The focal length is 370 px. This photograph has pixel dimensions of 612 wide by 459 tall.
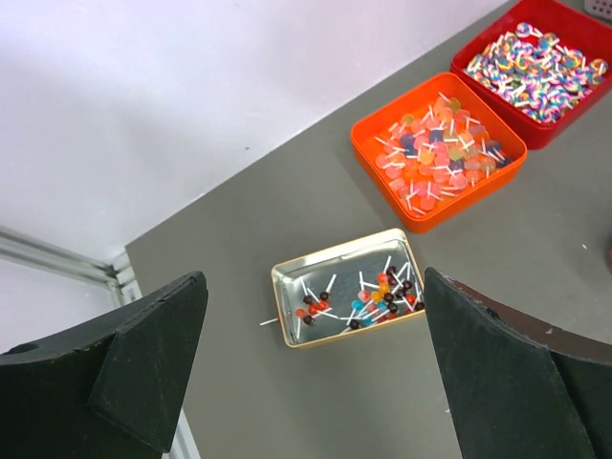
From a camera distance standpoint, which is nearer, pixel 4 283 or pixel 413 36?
pixel 4 283

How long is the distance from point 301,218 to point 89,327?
0.509 metres

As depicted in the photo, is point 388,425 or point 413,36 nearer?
point 388,425

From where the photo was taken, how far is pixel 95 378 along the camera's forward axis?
0.075 meters

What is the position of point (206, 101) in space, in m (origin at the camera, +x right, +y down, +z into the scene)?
(-0.144, -0.176, 0.511)

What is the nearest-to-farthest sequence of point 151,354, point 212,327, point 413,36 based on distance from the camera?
point 151,354
point 212,327
point 413,36

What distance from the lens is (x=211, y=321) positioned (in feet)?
1.872

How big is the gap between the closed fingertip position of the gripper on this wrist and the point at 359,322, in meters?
0.387

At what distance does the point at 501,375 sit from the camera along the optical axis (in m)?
0.086

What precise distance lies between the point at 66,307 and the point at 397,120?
58.2 cm

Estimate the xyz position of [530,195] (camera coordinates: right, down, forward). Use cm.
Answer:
(31.0, -4.9, 52.4)

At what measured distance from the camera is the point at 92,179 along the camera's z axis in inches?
20.32

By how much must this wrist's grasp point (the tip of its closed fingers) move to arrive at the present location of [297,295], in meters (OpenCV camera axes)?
(-0.020, 0.076, 0.397)

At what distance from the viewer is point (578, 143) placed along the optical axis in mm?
533

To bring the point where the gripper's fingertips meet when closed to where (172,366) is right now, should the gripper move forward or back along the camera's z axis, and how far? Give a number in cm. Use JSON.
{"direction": "back", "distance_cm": 3.5}

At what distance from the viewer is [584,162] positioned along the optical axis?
52.2cm

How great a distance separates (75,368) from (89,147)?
0.490m

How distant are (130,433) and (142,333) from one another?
2.4 cm

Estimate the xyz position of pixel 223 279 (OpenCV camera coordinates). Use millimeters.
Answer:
(-138, 78, 590)

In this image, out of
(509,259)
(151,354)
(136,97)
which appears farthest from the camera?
(509,259)

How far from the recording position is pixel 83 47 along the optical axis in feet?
1.258

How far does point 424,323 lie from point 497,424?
0.431 meters

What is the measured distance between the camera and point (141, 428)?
0.094 metres

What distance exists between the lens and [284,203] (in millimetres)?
611

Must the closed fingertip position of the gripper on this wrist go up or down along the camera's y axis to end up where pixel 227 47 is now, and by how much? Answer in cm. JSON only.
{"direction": "up", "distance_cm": 24.7}

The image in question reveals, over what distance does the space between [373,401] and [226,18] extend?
50.3 cm

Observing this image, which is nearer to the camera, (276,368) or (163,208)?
(276,368)
